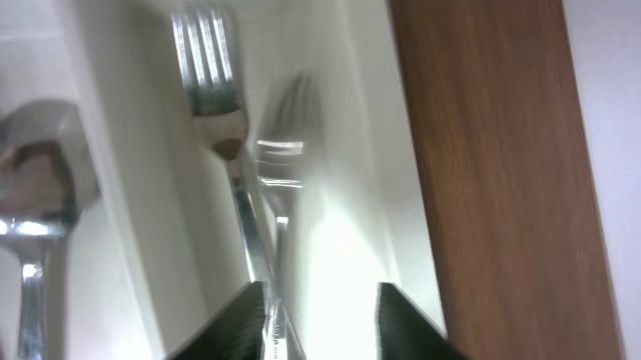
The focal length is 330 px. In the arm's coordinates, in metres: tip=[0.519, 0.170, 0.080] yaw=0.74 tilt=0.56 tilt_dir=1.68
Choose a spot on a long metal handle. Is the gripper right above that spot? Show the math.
Long metal handle: at (32, 339)
Spot straight below the gripper: (265, 246)
Gap right in the image ~ -0.101 m
Gap up in the image ~ -0.035 m
Image right, in the arm's axes = (cos(yaw), sin(yaw)) = (cos(0.74), sin(0.74)) = (0.738, 0.674)
Image up, in the arm's axes = (-sin(yaw), cos(yaw)) = (-0.674, 0.738)
Move = gap right * image right + gap up * image up = -0.101 * (0.738, 0.674) + (-0.035) * (-0.674, 0.738) = (-0.051, -0.094) m
Target = tip + move = (0.519, 0.170) + (-0.051, -0.094) = (0.468, 0.076) m
Length of the move = sqrt((-0.051)**2 + (-0.094)**2) = 0.107 m
Lined up (within 0.02 m)? 0.107 >= 0.02, so no
